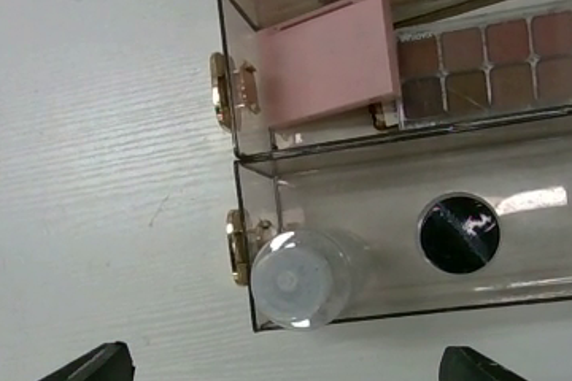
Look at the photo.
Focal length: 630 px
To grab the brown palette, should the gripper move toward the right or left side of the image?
right

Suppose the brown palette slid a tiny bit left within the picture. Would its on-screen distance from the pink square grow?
no

